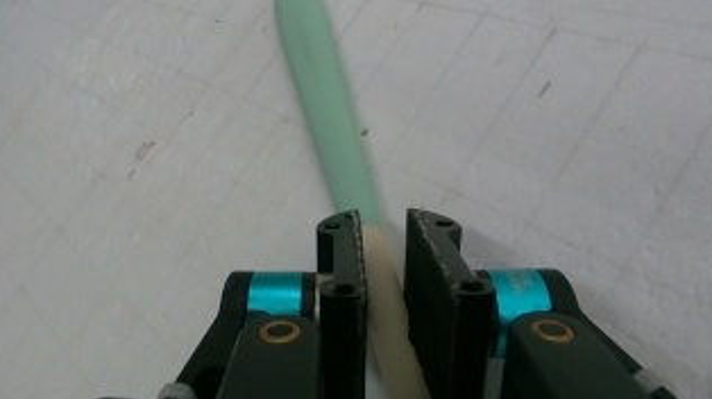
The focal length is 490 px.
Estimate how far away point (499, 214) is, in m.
0.10
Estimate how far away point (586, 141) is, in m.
0.10
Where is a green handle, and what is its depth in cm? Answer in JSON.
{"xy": [307, 41], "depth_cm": 15.1}
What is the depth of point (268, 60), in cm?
15.8
